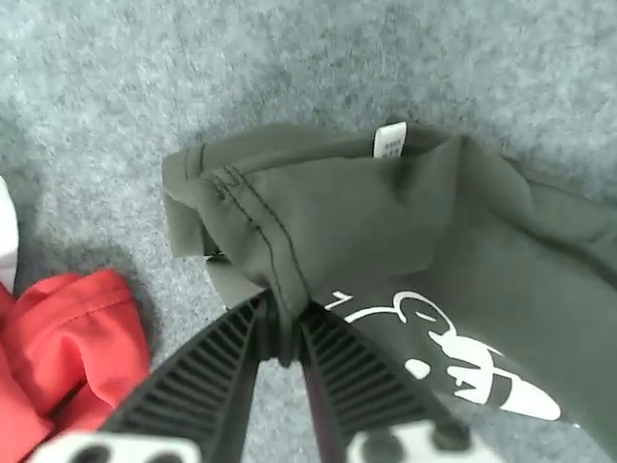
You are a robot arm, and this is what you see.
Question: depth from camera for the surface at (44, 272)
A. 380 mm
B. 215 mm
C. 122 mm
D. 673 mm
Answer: B.

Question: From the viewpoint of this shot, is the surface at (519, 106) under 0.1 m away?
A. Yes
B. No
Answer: B.

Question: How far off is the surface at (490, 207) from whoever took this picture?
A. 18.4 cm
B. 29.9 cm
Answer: A.

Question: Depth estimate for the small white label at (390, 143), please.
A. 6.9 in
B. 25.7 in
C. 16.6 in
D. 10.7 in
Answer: A.

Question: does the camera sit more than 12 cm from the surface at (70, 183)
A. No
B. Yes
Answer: B.

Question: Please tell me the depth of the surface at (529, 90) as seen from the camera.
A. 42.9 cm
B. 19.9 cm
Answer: B.

